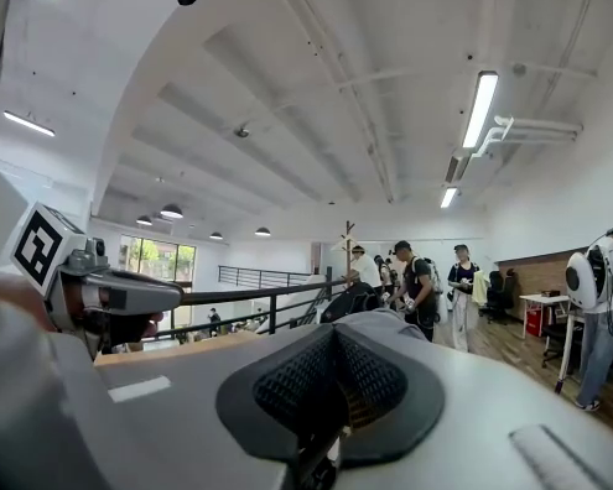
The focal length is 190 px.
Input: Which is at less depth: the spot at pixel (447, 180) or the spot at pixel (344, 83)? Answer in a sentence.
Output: The spot at pixel (344, 83) is the nearer one.
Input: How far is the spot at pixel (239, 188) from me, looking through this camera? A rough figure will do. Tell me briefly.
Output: 6.1 m.
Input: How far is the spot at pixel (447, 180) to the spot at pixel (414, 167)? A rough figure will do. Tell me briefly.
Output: ~1.1 m
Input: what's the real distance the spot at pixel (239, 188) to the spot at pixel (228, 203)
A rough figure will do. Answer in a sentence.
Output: My estimate is 1.3 m.
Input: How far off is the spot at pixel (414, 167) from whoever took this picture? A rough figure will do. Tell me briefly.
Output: Close to 3.6 m.
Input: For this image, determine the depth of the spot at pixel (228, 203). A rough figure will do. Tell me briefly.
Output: 7.1 m from the camera.
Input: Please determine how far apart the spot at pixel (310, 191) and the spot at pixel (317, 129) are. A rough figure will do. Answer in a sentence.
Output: That's roughly 3.1 m.
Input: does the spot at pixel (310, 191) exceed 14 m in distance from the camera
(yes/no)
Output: No
